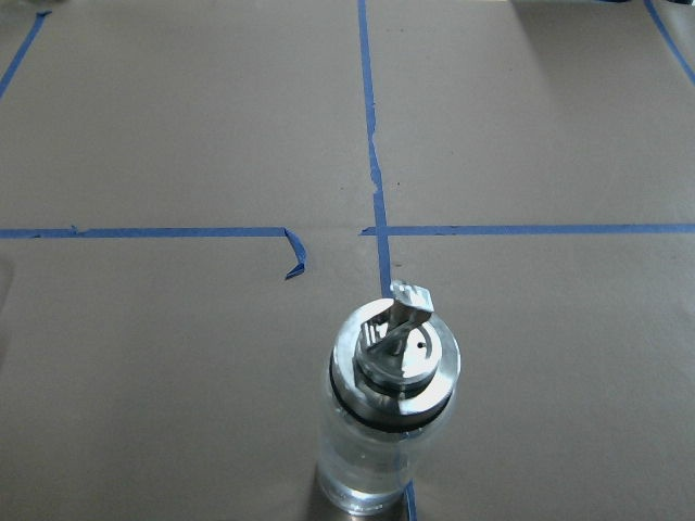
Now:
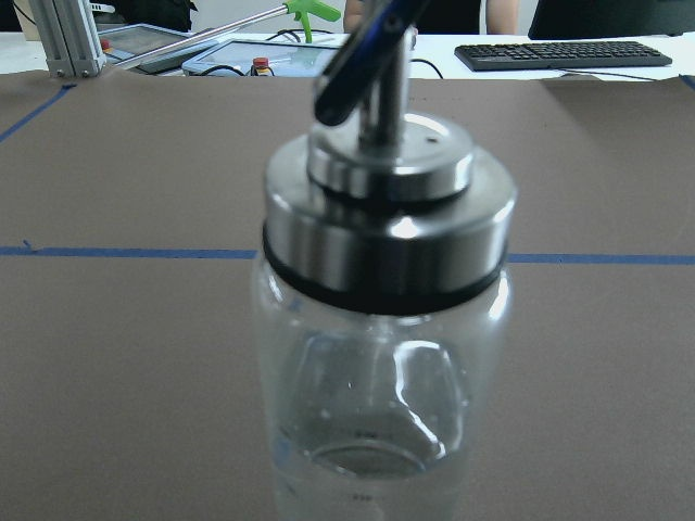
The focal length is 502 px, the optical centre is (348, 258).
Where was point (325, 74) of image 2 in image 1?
moved
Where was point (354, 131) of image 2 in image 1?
moved
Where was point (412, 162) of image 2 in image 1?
moved
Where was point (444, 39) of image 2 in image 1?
out of view
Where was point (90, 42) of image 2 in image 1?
out of view
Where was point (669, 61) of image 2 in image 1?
out of view
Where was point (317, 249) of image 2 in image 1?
moved
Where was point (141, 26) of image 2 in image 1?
out of view
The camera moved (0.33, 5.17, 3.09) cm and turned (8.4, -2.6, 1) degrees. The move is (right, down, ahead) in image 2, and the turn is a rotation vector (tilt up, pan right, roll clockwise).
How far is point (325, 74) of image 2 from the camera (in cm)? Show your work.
Same point in image 1: it moved, so can't triangulate
Estimated depth ≈ 9.6 cm
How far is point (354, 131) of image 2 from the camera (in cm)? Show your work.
Same point in image 1: it moved, so can't triangulate
Estimated depth ≈ 10.7 cm
